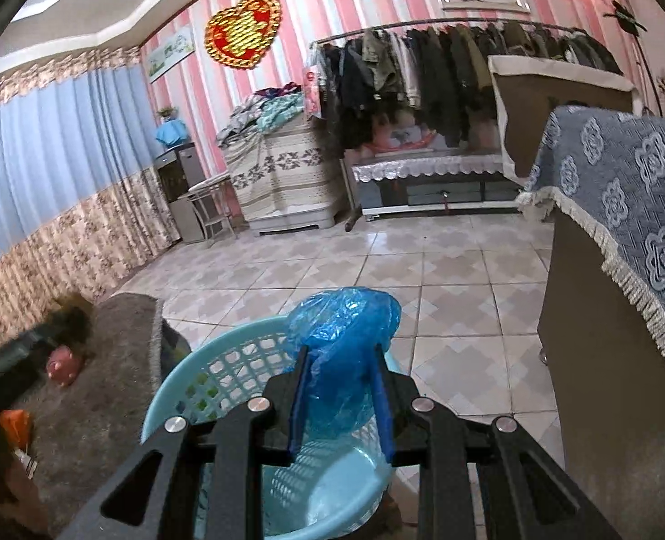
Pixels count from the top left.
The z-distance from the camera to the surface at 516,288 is 96.0 centimeters.
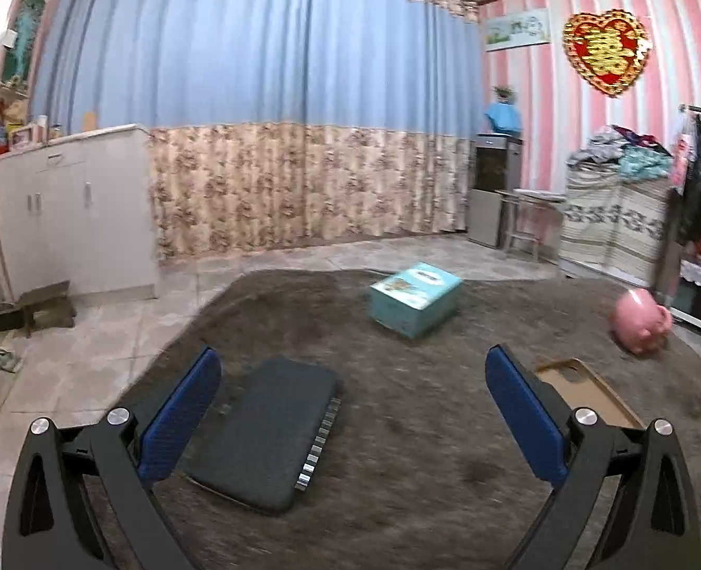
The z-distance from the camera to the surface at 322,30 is 193.8 centimeters.
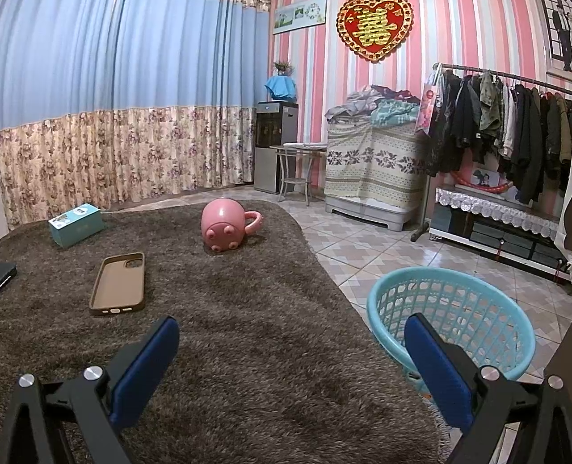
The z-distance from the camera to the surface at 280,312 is 29.5 centimeters.
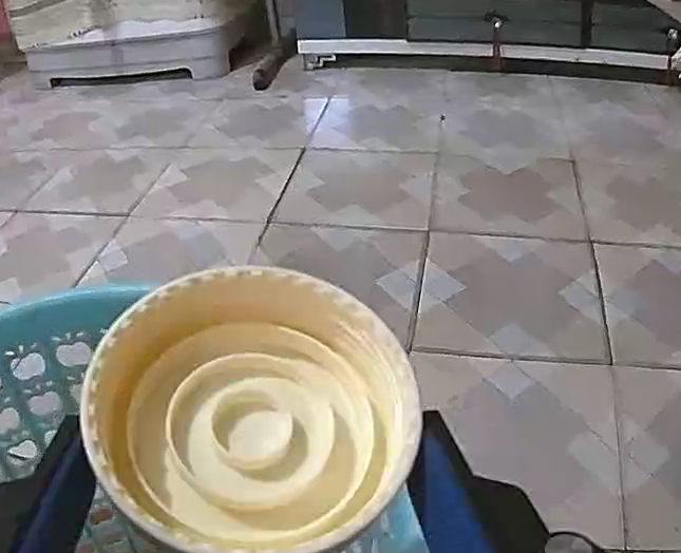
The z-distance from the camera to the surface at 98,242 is 123.2 centimeters.
